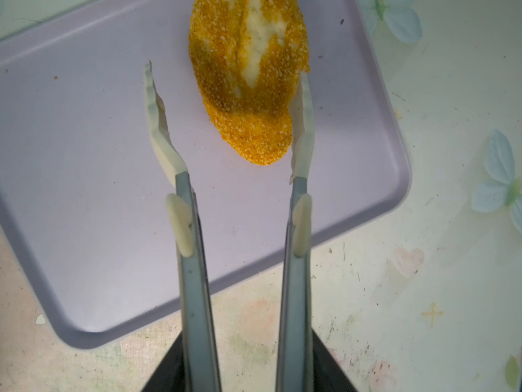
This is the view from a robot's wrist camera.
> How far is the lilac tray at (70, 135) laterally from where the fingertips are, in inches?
6.3 inches left.
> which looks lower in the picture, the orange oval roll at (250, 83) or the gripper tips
The gripper tips.
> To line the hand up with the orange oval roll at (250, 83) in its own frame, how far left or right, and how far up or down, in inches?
0.3 inches right, then 3.5 inches up.
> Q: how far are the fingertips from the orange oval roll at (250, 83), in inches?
6.2 inches.
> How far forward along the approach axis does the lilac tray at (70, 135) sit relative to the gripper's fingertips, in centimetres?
16.1 centimetres.
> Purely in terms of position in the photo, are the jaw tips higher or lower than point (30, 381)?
Higher.
